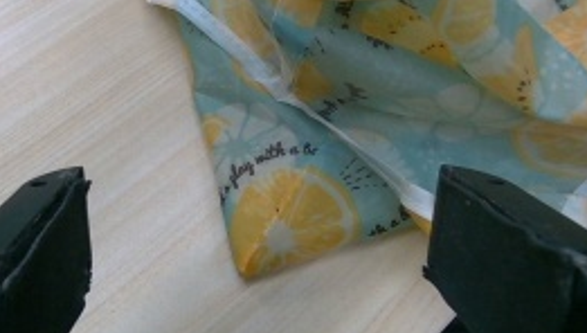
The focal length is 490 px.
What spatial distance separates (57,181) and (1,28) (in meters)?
0.16

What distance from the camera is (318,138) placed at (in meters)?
0.18

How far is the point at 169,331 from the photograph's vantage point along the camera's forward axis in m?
0.15

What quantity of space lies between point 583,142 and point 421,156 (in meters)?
0.05

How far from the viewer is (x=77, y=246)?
8.8 cm

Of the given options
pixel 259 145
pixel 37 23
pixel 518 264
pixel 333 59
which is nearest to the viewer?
pixel 518 264

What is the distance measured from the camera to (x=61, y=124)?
18.4cm

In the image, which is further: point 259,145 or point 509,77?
point 259,145

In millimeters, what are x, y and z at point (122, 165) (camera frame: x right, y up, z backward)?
(-65, 0, -179)

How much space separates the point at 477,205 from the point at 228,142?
0.11 metres

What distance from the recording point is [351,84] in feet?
0.53

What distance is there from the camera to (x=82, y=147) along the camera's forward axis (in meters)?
0.18

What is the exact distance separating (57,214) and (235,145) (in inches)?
4.08

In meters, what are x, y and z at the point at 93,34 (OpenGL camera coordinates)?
(-0.089, 0.059, -0.206)

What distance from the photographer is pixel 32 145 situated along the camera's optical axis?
179 mm

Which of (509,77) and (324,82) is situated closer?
(509,77)

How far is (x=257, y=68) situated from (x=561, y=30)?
0.11 m

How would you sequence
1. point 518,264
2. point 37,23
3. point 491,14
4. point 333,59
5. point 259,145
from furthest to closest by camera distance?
point 37,23, point 259,145, point 333,59, point 491,14, point 518,264

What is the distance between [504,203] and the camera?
0.09 m

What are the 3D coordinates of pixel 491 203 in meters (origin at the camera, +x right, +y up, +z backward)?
(0.032, -0.006, -0.085)

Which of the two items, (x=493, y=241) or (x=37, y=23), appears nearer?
(x=493, y=241)

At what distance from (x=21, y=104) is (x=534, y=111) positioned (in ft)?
0.60

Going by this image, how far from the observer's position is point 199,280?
164mm
